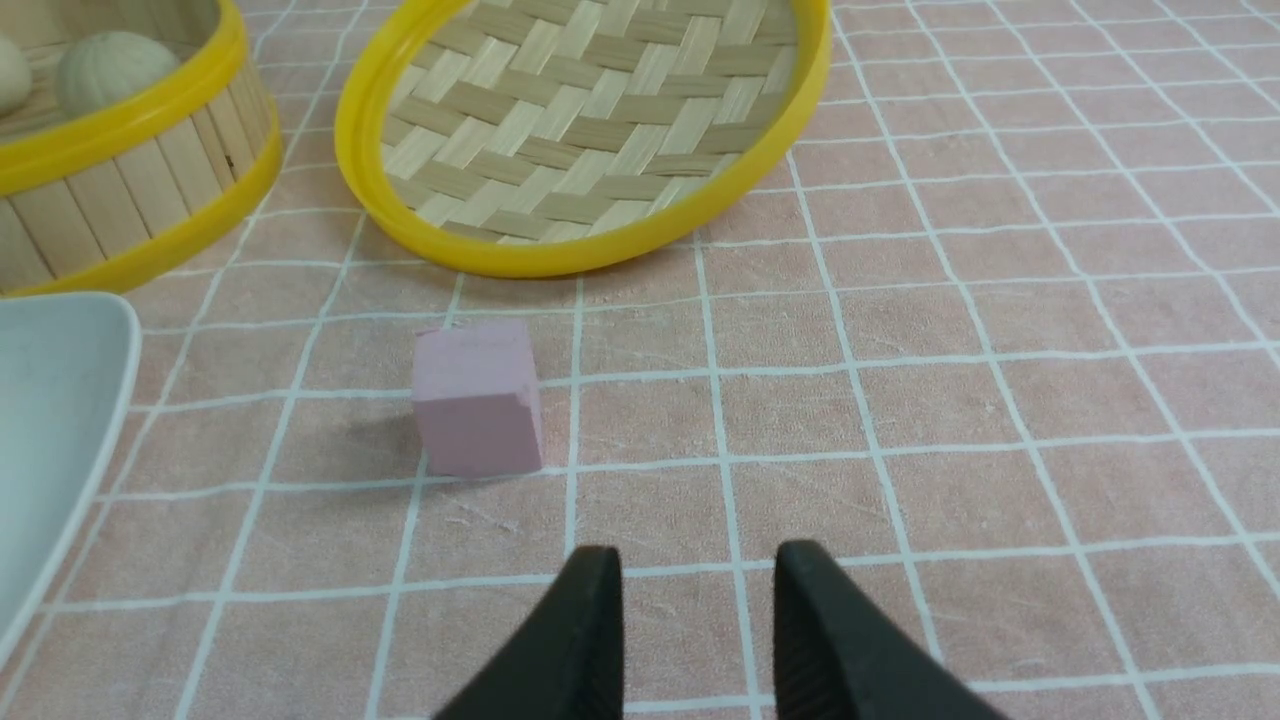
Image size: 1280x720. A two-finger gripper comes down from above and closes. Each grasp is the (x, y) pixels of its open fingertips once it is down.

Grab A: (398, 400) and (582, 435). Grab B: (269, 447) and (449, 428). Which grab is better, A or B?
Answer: A

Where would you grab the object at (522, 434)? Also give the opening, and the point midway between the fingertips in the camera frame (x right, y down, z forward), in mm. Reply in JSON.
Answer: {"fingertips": [[397, 430], [573, 411]], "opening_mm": 57, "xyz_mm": [-56, 14, 292]}

